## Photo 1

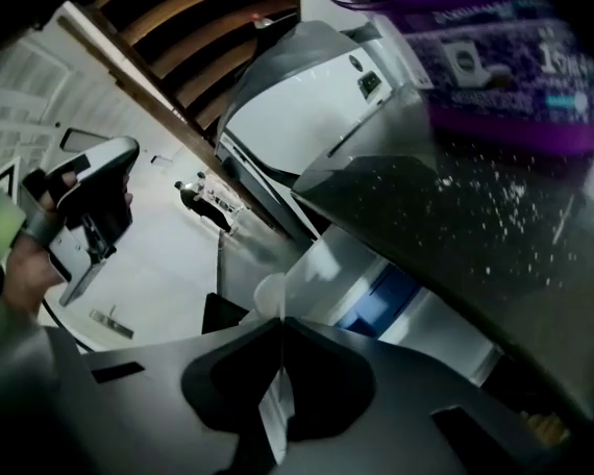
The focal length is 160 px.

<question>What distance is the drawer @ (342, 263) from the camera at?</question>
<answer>127 mm</answer>
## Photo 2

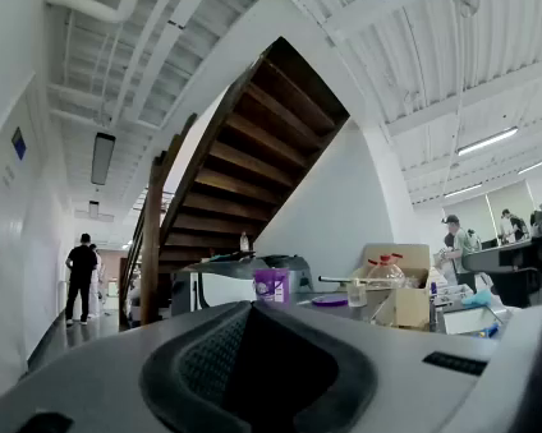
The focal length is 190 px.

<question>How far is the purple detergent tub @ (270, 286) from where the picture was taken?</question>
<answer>749 mm</answer>
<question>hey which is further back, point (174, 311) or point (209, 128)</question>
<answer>point (209, 128)</answer>
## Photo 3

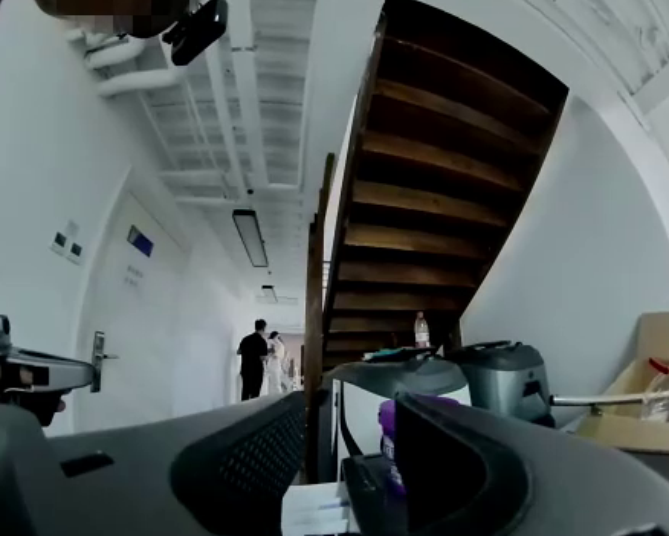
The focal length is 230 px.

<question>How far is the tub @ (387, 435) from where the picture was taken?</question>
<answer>362 mm</answer>
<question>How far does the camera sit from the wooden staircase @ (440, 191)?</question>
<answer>1353 mm</answer>
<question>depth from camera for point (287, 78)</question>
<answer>1170 mm</answer>
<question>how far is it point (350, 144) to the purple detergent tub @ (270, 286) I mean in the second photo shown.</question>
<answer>1842 mm</answer>
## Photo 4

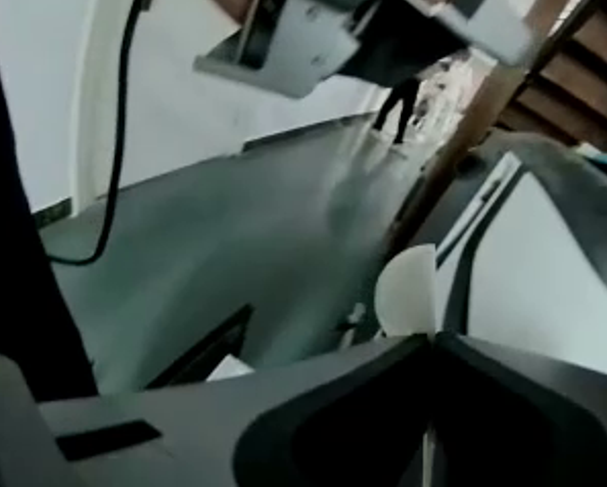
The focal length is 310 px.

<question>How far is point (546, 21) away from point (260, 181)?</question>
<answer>1800 mm</answer>
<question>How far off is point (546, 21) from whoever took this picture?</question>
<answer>806 mm</answer>
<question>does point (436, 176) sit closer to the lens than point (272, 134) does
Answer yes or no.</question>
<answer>yes</answer>
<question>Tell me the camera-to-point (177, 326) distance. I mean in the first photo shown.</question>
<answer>1011 mm</answer>
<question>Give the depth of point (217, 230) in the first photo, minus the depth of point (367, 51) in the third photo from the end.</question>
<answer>2568 mm</answer>
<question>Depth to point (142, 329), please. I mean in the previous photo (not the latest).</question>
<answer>1362 mm</answer>
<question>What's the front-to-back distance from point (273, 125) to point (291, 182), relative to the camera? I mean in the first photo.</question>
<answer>132 mm</answer>
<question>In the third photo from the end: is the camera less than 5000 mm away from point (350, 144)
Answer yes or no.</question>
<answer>yes</answer>
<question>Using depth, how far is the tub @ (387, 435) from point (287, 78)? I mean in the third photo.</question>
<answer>1700 mm</answer>
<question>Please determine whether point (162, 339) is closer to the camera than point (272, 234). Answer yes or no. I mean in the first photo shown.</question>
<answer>yes</answer>
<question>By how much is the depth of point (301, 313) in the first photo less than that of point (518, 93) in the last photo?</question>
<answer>976 mm</answer>
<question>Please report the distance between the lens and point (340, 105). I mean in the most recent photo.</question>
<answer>3079 mm</answer>
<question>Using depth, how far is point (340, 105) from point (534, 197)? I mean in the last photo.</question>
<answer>3029 mm</answer>
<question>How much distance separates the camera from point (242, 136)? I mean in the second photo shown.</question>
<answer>1503 mm</answer>
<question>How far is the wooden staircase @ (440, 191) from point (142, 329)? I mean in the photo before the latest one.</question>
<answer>2235 mm</answer>
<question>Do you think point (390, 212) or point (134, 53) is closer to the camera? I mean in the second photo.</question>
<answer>point (134, 53)</answer>
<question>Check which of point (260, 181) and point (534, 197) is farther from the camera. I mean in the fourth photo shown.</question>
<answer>point (260, 181)</answer>
